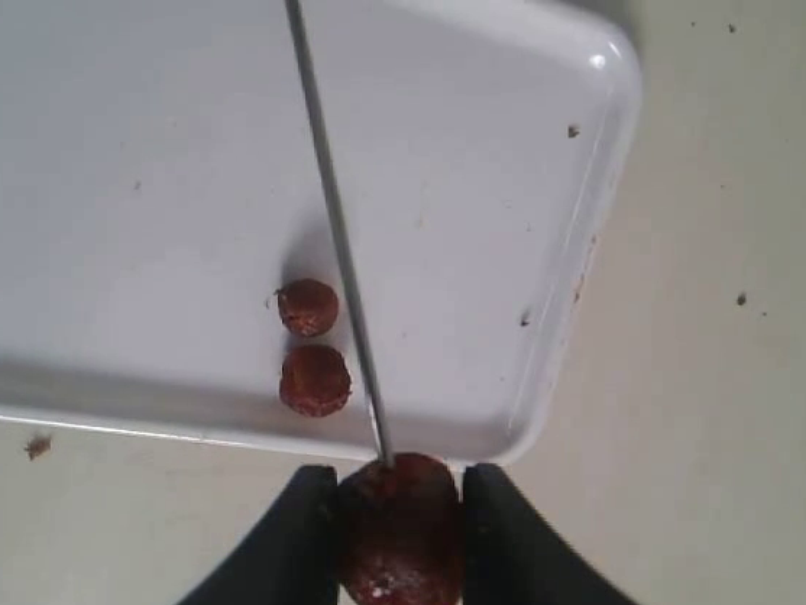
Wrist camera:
Tell the distance of the fingers tips to the wrinkled reddish-brown date located at x=400, y=540. ~1.0 cm
